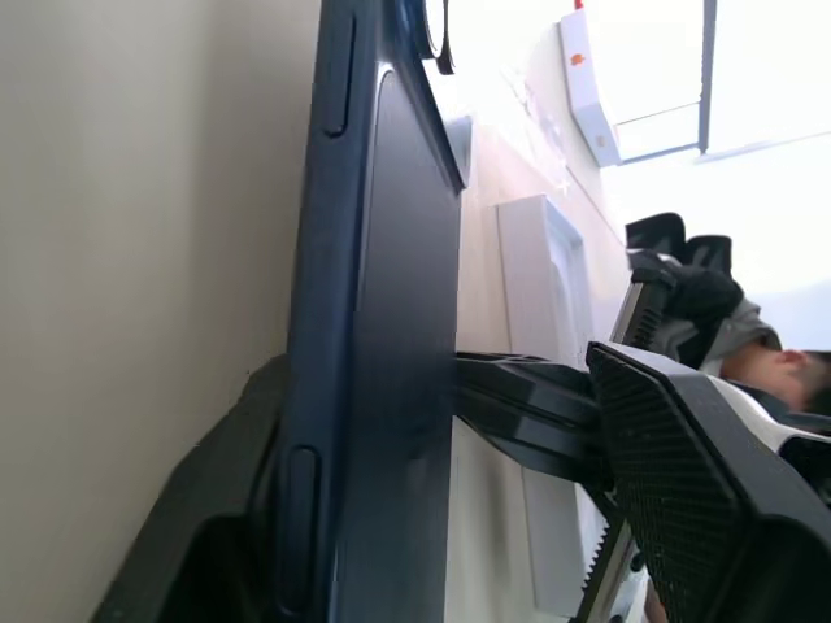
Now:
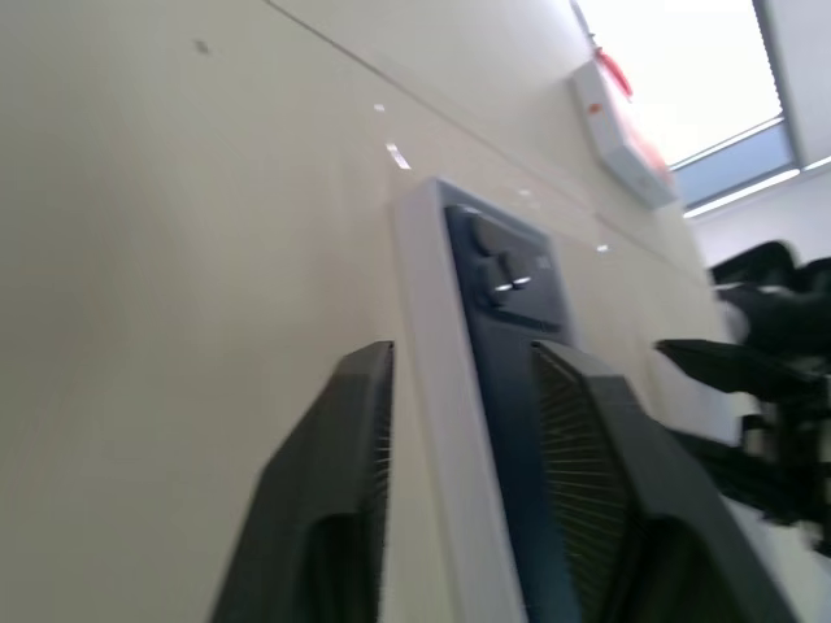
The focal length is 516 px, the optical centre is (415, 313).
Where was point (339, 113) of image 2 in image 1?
hidden
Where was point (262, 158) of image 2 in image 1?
hidden
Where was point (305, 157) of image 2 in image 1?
hidden
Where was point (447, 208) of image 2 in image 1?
hidden
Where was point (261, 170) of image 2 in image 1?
hidden
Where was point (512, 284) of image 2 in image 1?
moved
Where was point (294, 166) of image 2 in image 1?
hidden
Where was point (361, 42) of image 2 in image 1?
out of view
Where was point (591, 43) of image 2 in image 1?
out of view
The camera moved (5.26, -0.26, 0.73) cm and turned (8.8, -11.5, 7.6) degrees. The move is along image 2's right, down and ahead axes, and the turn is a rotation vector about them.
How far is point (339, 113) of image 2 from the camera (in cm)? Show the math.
Same point in image 1: hidden, so can't triangulate
Depth by eye ~ 18.1 cm
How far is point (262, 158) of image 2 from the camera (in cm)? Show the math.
Same point in image 1: hidden, so can't triangulate
Depth by eye ~ 14.6 cm
